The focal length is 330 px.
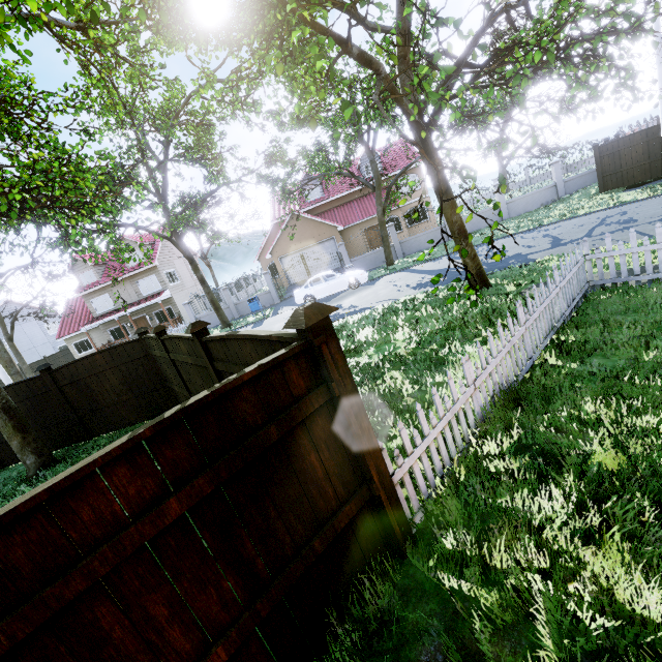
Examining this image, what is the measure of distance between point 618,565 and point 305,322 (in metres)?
2.87

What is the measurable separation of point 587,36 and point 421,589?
28.7 feet

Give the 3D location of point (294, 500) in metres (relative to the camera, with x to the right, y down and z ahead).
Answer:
(-0.28, 1.27, 2.48)

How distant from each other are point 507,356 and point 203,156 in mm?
20968

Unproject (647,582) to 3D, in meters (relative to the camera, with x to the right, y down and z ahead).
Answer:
(2.24, 1.79, 2.35)

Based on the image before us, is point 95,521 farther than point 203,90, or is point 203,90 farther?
point 203,90

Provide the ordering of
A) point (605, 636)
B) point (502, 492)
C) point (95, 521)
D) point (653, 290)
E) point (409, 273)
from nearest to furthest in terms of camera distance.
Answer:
point (95, 521) → point (605, 636) → point (502, 492) → point (653, 290) → point (409, 273)

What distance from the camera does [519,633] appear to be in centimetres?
234

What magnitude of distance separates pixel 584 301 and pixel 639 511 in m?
5.09

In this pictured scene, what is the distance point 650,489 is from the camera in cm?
272

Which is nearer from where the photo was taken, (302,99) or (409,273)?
(302,99)

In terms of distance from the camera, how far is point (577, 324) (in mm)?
6113

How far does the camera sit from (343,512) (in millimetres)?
2736

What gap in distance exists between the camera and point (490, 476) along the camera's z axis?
3.35m

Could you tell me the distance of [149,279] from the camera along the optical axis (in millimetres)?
29641

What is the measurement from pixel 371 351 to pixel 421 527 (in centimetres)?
529

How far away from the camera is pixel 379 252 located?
23.6 meters

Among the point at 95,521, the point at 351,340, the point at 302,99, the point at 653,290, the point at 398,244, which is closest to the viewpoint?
the point at 95,521

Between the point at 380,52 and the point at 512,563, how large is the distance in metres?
5.67

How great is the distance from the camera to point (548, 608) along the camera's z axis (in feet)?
7.91

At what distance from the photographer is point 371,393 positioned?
6117 millimetres

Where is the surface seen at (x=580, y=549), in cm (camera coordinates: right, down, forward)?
(178, 156, 236)
